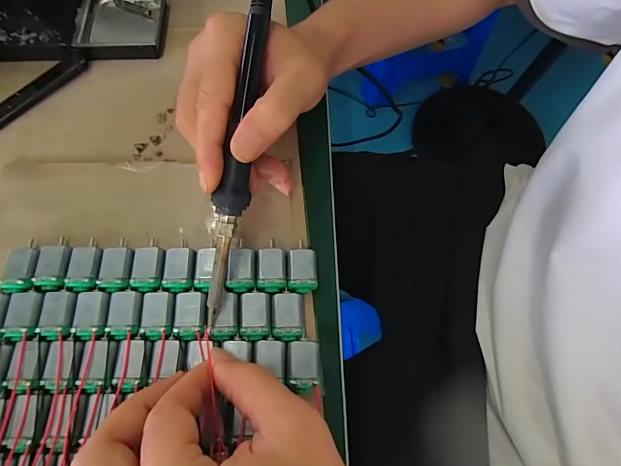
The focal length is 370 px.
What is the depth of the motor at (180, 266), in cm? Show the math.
Opposite edges: (178, 247), (178, 292)
True size ≈ 2.9 cm
Apparent size = 292 − 247 = 45 px
Distance from the camera = focal length × true size / apparent size = 370 × 2.9 / 45 = 23.8 cm
